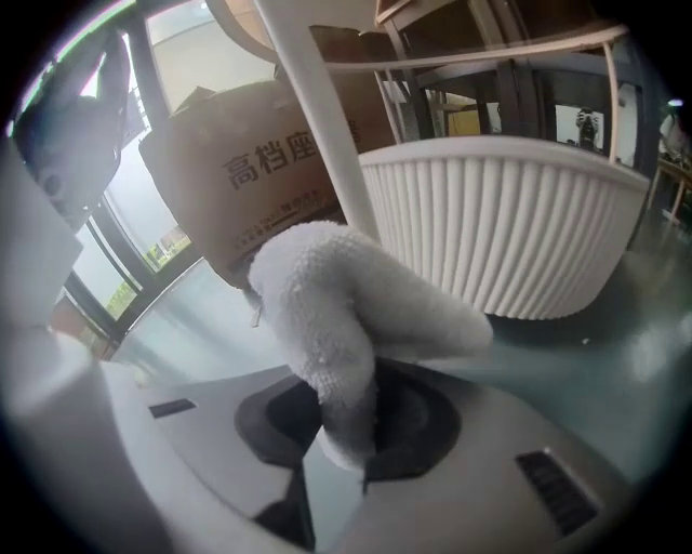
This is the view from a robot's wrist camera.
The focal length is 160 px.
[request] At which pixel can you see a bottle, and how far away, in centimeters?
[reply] Not found.
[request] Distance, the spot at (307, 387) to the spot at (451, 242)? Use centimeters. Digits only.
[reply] 14.0
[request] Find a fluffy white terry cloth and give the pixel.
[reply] (344, 307)
